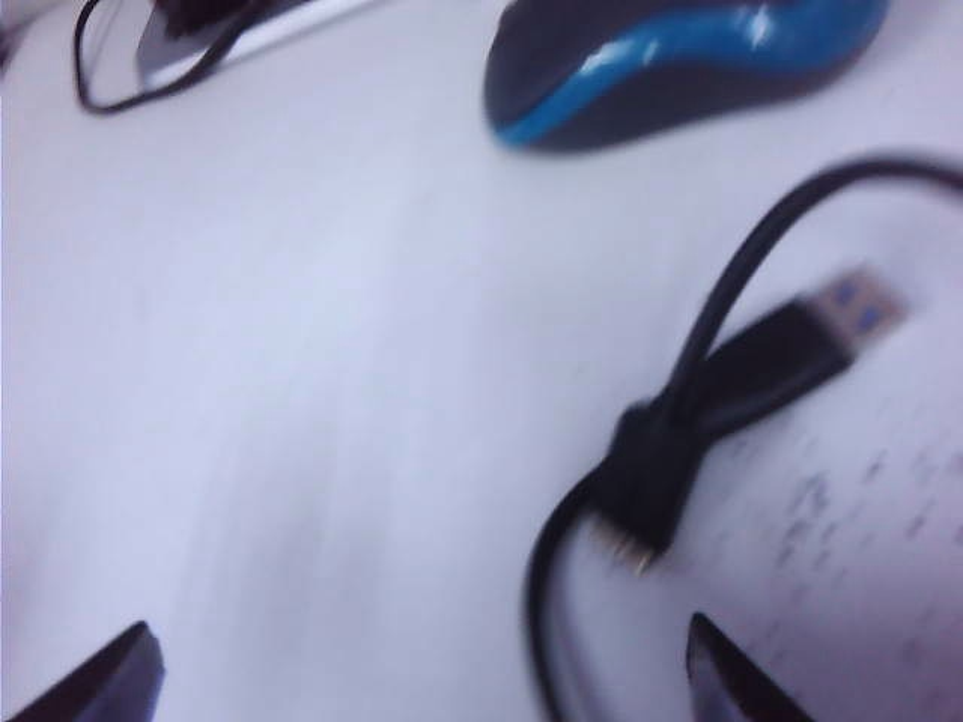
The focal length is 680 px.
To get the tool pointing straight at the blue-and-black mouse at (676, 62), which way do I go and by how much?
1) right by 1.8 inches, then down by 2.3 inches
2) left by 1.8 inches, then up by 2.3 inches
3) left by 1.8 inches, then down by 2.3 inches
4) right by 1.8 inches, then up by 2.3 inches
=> 4) right by 1.8 inches, then up by 2.3 inches
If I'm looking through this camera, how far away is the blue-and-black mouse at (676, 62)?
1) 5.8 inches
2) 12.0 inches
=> 1) 5.8 inches
